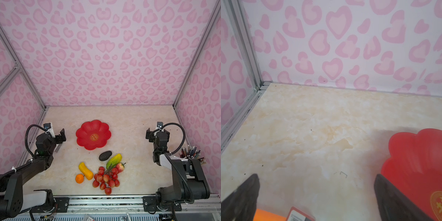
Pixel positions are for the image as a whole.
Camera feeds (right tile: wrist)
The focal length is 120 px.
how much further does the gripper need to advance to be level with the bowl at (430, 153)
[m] It's 0.123 metres.
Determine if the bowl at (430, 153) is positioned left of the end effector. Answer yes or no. No.
